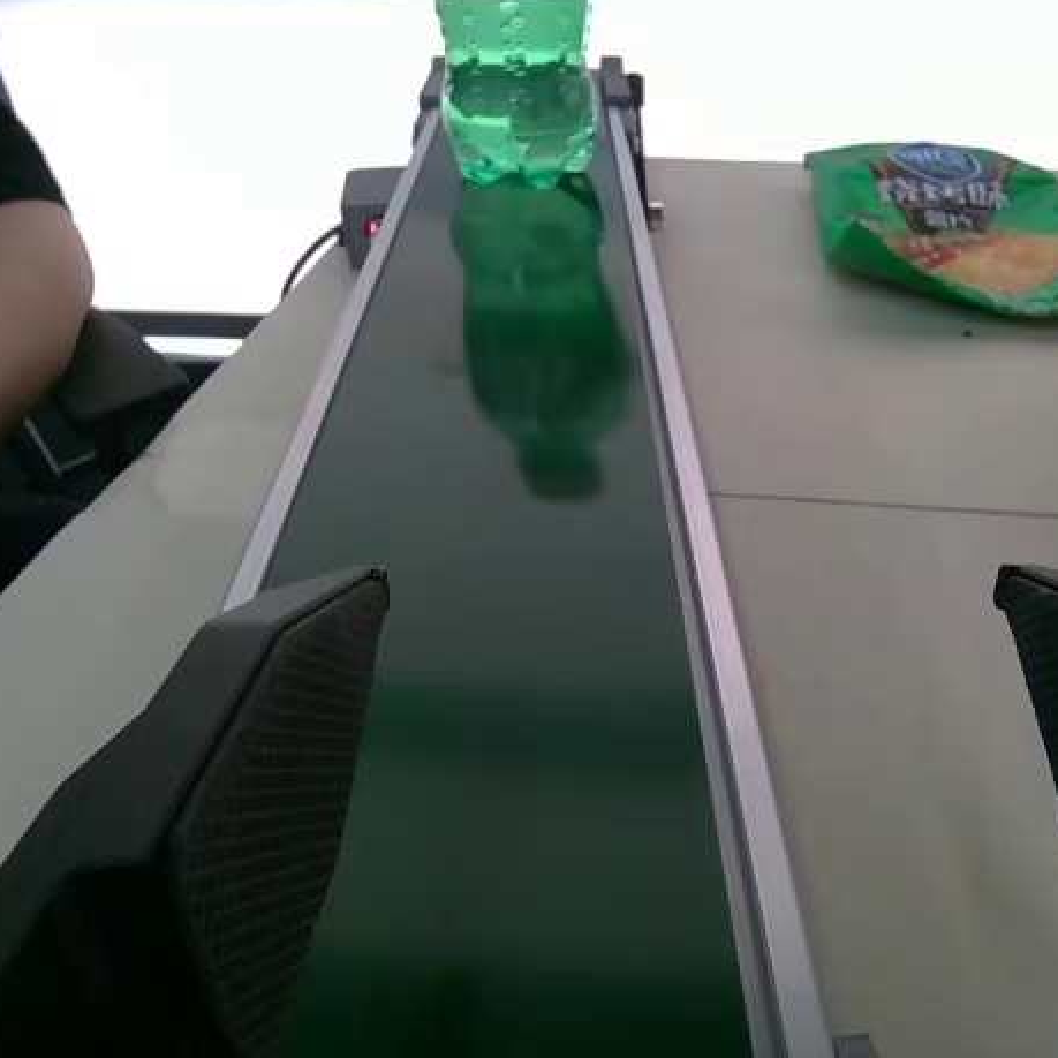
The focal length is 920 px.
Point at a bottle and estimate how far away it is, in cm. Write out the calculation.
Pixel: (512, 70)
Endpoints: (448, 70), (584, 70)
Span in pixels = 584 - 448 = 136 px
Real span ≈ 5.4 cm
Depth = focal length * real span / span in pixels = 920 * 5.4 / 136 = 36.5 cm
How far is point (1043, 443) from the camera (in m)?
0.340
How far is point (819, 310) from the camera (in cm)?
42.4
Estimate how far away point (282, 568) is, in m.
0.183
